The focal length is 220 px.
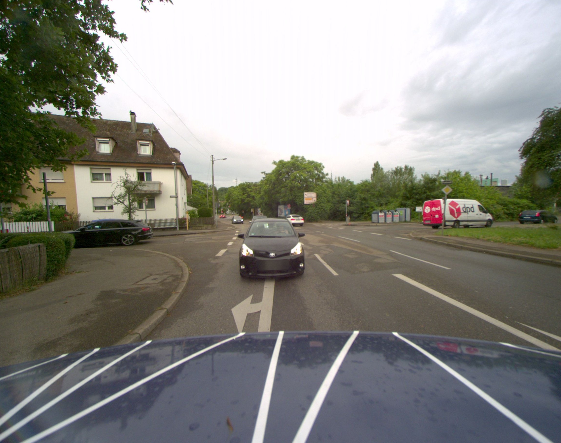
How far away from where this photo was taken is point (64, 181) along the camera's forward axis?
20635 millimetres

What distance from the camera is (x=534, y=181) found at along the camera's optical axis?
11.8m

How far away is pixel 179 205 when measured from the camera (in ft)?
78.5

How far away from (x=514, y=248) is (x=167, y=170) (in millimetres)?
26620

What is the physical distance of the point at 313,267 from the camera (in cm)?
700

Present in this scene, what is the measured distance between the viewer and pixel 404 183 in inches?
1335

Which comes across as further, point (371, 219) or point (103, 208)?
point (371, 219)

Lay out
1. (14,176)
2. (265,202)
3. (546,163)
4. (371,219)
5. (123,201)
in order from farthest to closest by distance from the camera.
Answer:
(265,202), (371,219), (123,201), (546,163), (14,176)

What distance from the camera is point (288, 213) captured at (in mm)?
45220

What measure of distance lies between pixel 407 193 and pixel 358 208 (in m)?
7.54

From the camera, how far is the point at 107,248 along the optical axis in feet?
40.7

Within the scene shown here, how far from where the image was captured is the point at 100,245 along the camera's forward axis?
1192 cm

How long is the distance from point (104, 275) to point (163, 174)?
19776 mm

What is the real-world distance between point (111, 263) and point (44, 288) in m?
2.60

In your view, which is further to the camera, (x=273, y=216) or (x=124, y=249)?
(x=273, y=216)

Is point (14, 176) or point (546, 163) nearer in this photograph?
point (14, 176)

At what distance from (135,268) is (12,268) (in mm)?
2727

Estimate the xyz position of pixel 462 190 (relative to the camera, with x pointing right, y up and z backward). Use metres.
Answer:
(24.08, 4.14, -28.99)

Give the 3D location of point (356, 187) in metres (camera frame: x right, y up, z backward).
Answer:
(14.83, 6.65, -42.99)

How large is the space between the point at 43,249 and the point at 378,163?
58513 millimetres

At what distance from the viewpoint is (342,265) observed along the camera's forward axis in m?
7.27

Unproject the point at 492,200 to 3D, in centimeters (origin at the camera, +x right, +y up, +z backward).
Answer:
(3152, 315, -3253)

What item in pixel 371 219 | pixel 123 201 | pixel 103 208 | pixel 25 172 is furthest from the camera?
pixel 371 219
